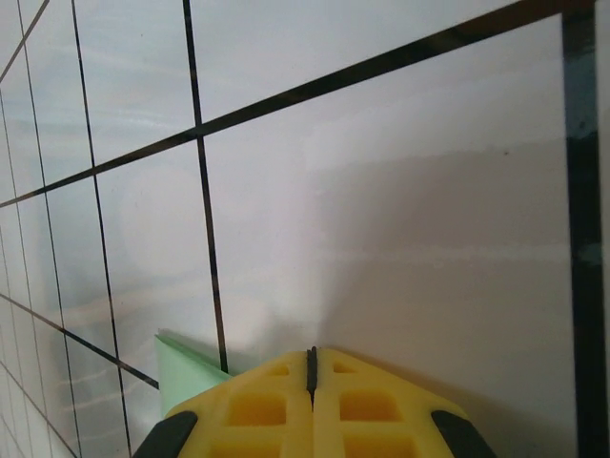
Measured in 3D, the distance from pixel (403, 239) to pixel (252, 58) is 6 centimeters.
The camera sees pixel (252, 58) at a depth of 10 centimeters.
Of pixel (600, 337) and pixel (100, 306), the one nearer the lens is pixel (600, 337).
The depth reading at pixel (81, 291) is 23 centimeters.
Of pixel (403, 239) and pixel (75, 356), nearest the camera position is pixel (403, 239).
